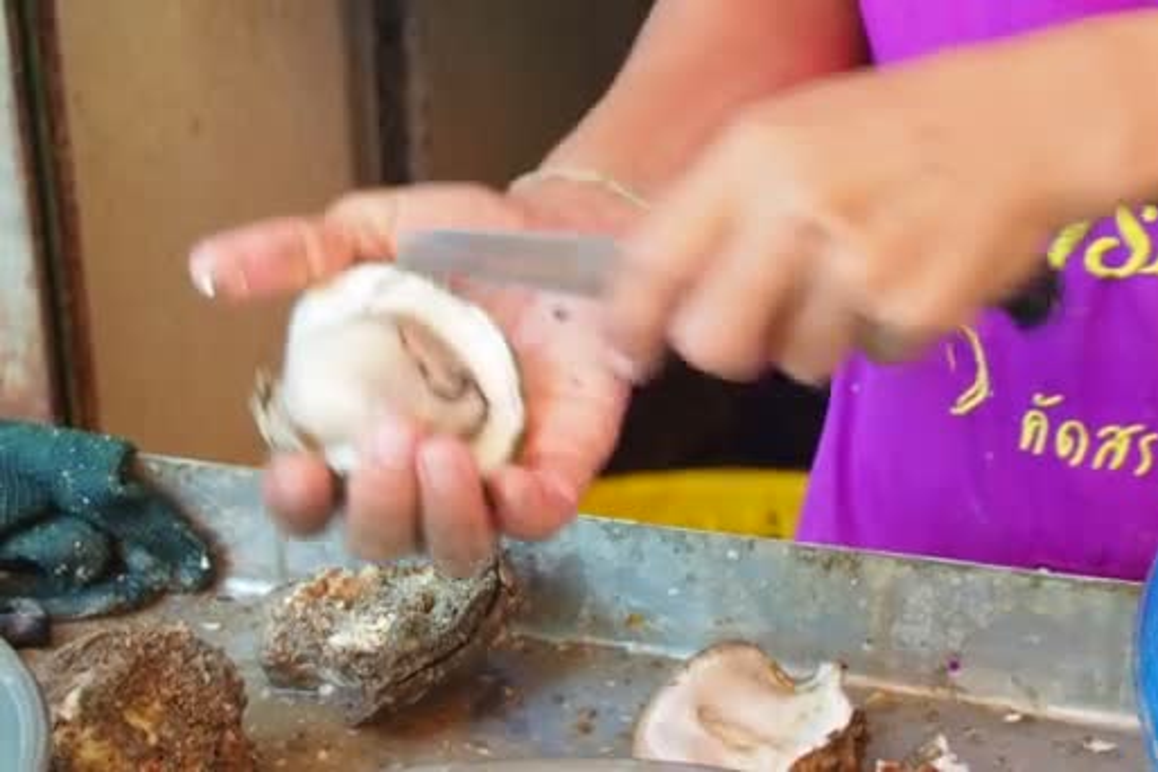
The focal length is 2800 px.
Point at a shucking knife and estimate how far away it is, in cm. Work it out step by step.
Pixel: (594, 265)
Edge pixels: (400, 251), (1055, 301)
Size in pixels = √((1055 − 400)² + (301 − 251)²) = 657 px
Actual size ≈ 20.5 cm
Depth = focal length × actual size / size in pixels = 2800 × 20.5 / 657 = 87.4 cm
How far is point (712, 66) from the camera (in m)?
1.10
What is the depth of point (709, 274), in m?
0.79
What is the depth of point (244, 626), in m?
1.15
